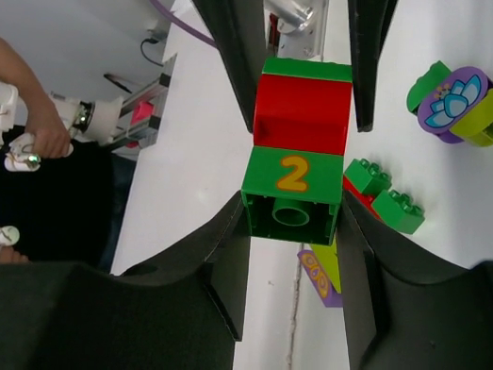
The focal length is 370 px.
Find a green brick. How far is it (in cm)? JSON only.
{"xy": [283, 213], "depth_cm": 13.0}
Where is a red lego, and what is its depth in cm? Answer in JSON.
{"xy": [302, 112], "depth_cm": 12.4}
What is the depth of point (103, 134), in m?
1.061
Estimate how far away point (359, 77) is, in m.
0.128
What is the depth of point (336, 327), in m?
0.352
